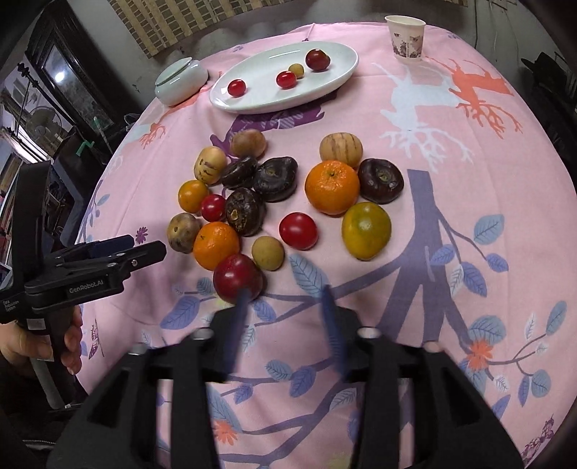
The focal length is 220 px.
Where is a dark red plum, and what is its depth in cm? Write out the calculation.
Location: (237, 277)
Opposite edges: (218, 296), (256, 265)
Size in the image = √((256 − 218)² + (296 − 265)²) = 49 px
Physical size ≈ 4.0 cm
Distance = focal length × physical size ÷ size in the image = 220 × 4.0 ÷ 49 = 18.0 cm
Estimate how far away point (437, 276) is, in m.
0.146
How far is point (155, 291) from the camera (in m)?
0.222
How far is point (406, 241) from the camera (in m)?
0.166
